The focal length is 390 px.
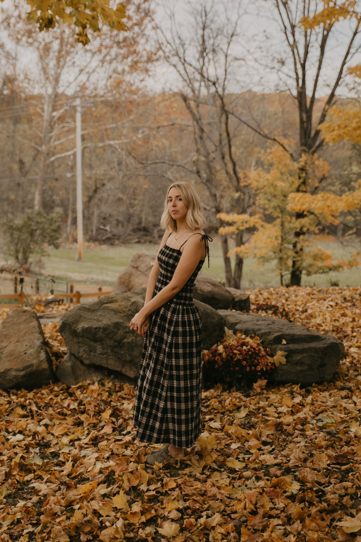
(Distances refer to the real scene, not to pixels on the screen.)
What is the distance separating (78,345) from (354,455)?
3.19 meters

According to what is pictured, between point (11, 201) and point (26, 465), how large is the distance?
98.1 ft

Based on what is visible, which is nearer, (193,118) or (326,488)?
(326,488)

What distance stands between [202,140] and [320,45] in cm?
438

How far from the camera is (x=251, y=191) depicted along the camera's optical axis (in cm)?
1555

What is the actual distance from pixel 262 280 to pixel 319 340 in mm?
13466

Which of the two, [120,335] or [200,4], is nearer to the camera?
[120,335]

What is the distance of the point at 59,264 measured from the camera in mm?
19719

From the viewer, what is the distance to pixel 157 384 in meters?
2.96

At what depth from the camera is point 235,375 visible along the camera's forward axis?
452 cm

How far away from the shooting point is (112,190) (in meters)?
29.4

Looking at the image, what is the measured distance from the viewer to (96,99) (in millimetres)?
20484

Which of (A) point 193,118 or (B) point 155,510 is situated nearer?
(B) point 155,510

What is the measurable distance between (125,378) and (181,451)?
176 centimetres

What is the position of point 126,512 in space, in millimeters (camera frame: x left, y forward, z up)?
(353, 2588, -1590)

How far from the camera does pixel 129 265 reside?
7.62m

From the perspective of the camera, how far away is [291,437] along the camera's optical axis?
3406mm

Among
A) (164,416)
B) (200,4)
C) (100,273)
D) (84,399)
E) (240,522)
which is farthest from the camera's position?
(100,273)

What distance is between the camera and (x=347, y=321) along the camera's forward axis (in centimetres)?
688

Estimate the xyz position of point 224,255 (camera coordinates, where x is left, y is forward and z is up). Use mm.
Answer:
(-1524, 13602, 550)

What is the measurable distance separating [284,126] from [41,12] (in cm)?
1646

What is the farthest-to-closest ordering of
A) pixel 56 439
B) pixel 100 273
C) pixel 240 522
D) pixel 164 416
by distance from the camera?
pixel 100 273 > pixel 56 439 > pixel 164 416 > pixel 240 522

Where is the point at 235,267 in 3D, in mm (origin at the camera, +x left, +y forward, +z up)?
(-1941, 13898, 121)
